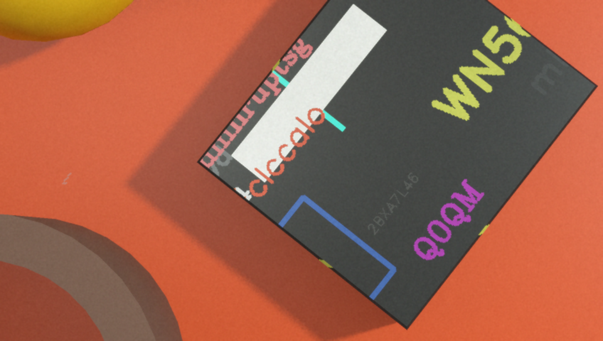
- What distance separates the box at column 397, row 138 from the camera (mm)? Just the number.
= 282
- How far is the box at column 397, row 138 located from pixel column 468, row 28 (mm)? Just the number.
= 39
- Is it more than 170 millimetres from the camera to pixel column 417, row 209? Yes or no?
= yes
- what is distance between pixel column 91, row 164 and pixel column 417, row 209
[mm] Just the number.
= 104
- In the actual world, pixel column 156, row 167 is how far from pixel column 459, row 102 (mm)? Just the number.
= 97
- Is pixel column 468, row 28 less than 600 millimetres out from the lens? Yes or no?
= yes
- From the camera, how far is pixel column 459, row 102 (mm)? Just the number.
= 283
